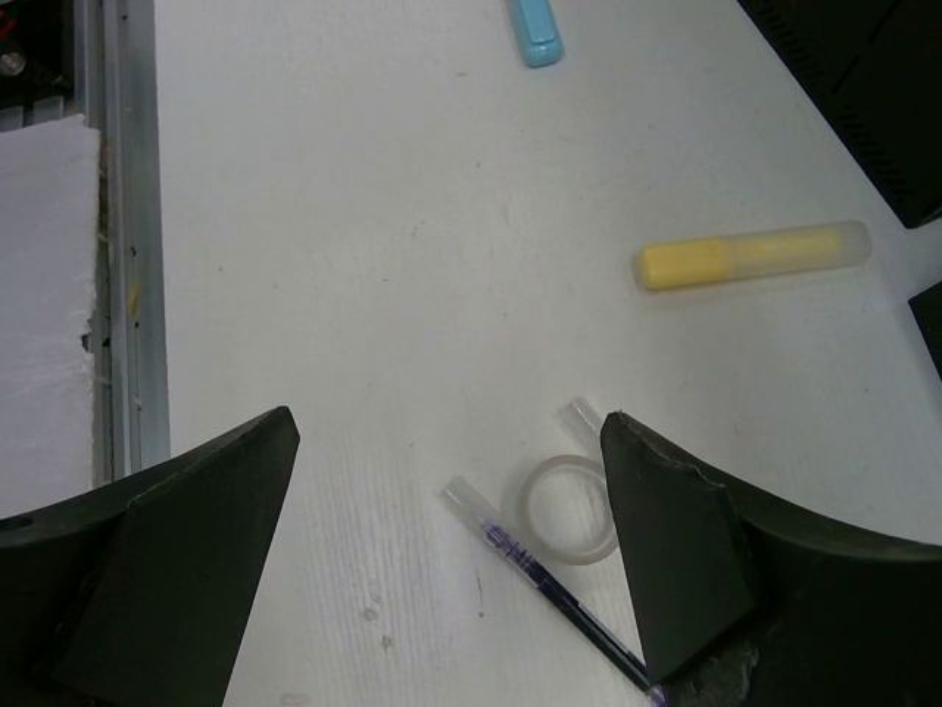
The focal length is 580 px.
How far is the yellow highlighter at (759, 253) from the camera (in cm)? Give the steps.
Actual span: about 12.0 cm
Edges: (639, 269), (870, 240)
Span in pixels = sqrt((870 - 639)^2 + (269 - 240)^2) = 233 px
Depth = focal length * actual span / span in pixels = 580 * 12.0 / 233 = 29.9 cm
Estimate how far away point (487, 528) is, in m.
0.29
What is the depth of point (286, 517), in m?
0.30
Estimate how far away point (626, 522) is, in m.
0.13
